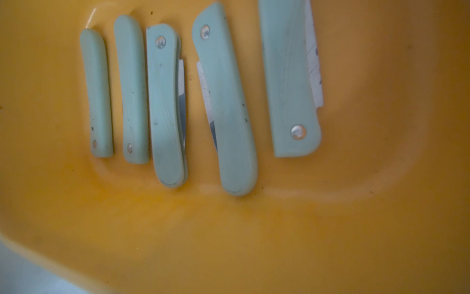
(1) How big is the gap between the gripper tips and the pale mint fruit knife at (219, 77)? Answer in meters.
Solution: 0.090
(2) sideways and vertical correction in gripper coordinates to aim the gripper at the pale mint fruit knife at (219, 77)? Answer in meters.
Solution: left 0.007, then up 0.079
